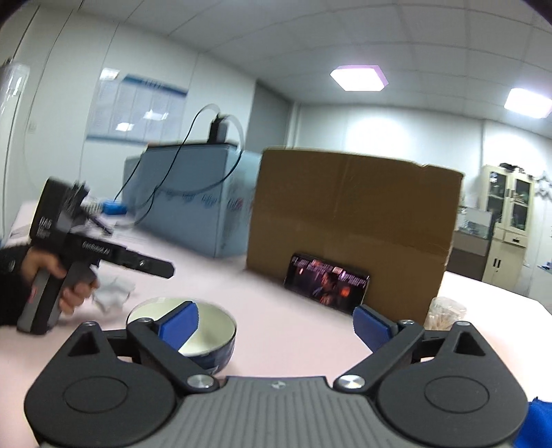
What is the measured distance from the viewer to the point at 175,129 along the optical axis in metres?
2.926

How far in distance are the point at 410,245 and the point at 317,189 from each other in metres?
0.210

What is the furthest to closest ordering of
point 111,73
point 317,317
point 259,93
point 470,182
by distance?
1. point 259,93
2. point 470,182
3. point 111,73
4. point 317,317

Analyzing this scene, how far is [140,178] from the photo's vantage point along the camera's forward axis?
2.782 ft

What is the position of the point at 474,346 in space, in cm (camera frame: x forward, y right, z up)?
(6.6, 6.9, -3.6)

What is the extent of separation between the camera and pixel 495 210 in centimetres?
266.8

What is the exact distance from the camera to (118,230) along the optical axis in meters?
0.782

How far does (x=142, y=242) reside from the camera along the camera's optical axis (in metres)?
0.707

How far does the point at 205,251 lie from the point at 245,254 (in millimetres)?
125

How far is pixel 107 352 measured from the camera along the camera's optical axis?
0.202 feet

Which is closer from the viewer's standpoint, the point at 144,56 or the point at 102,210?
the point at 102,210

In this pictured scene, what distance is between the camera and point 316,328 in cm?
39.5

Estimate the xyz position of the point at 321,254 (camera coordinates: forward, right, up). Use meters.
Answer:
(0.511, 0.086, -0.021)

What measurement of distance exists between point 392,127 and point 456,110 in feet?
3.957

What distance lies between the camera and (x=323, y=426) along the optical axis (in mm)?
41

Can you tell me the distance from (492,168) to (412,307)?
3.819 meters

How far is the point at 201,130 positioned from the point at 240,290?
336.4 cm

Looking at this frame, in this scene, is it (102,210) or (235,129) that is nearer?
(102,210)

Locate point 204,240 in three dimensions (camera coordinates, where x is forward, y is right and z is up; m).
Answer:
(0.670, -0.196, 0.009)

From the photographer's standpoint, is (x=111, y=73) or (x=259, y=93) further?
(x=259, y=93)

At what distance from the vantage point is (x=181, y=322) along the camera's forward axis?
0.114 meters

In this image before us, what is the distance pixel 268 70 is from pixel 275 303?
403.4 cm

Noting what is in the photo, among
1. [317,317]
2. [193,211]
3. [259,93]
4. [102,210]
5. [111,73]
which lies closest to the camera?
[317,317]
